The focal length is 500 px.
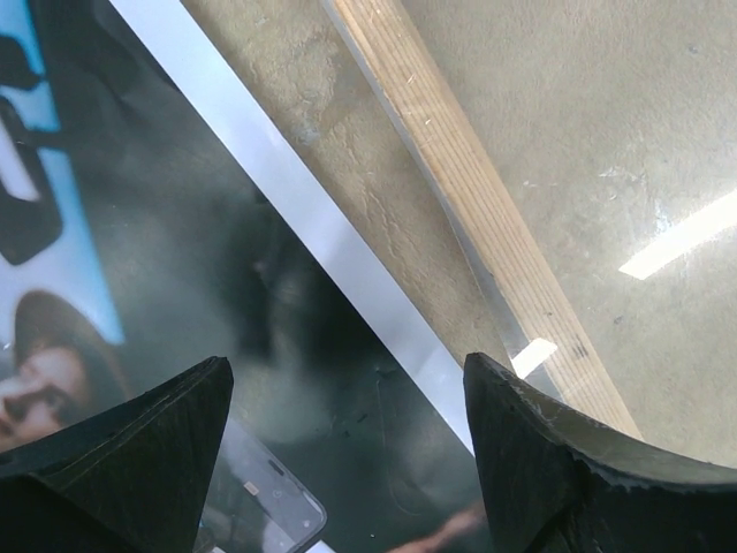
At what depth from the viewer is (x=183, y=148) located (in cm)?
15.8

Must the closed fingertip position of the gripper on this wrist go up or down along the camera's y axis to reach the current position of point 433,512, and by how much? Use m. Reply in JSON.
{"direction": "down", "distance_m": 0.063}

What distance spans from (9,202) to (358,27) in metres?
0.126

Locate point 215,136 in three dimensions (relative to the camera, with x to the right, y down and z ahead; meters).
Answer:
(-0.049, -0.044, 0.158)

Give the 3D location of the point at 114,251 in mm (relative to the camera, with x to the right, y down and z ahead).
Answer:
(-84, -8, 164)

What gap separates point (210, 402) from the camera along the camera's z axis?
128 millimetres

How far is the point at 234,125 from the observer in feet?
0.517

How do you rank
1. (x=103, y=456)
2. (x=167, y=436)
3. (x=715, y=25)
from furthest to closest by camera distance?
(x=715, y=25) > (x=167, y=436) > (x=103, y=456)

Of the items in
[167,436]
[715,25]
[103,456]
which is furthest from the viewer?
[715,25]

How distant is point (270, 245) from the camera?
6.50 inches

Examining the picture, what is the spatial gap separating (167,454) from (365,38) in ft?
0.426

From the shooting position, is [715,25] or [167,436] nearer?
[167,436]

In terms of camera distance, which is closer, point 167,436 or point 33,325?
point 167,436

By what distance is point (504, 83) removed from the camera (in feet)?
0.523

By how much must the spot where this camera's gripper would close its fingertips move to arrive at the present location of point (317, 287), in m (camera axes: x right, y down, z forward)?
(-0.011, -0.023, 0.020)

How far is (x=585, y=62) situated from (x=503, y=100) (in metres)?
0.029

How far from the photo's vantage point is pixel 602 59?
15.8cm

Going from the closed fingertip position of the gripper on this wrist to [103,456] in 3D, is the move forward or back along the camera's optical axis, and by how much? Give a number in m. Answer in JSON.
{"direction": "back", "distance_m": 0.071}

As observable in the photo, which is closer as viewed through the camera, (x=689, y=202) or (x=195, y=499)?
(x=195, y=499)

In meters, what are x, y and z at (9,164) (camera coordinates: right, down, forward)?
(-0.115, -0.036, 0.158)

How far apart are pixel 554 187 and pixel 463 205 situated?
0.032 meters

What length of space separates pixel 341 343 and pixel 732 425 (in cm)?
15.3

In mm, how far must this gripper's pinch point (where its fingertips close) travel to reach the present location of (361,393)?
32

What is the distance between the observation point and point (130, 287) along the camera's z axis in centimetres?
16.7

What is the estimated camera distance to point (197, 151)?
0.159 m

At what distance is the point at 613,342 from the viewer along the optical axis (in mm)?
178

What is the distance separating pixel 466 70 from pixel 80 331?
0.512 feet
